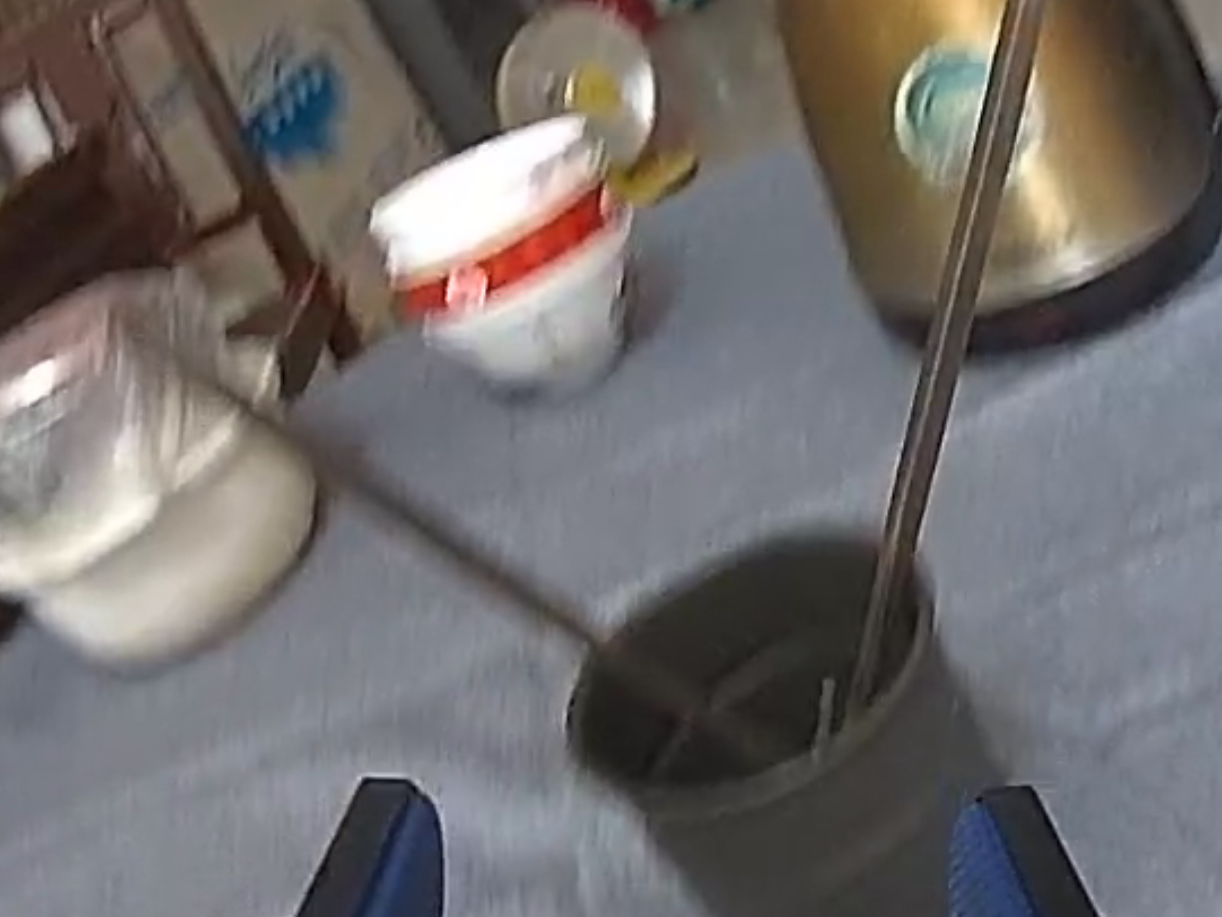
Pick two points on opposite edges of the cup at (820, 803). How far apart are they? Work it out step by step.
Real span ≈ 6.8 cm
Opposite edges: (700, 903), (961, 687)
Apparent span = sqrt((961 - 700)^2 + (903 - 687)^2) = 339 px
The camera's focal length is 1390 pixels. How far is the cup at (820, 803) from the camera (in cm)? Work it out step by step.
Depth = focal length * real span / apparent span = 1390 * 6.8 / 339 = 27.9 cm
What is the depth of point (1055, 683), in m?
0.379
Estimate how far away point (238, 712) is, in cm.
57.2
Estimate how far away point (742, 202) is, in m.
0.793
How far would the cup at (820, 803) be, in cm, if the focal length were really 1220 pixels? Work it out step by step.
Depth = focal length * real span / apparent span = 1220 * 6.8 / 339 = 24.5 cm
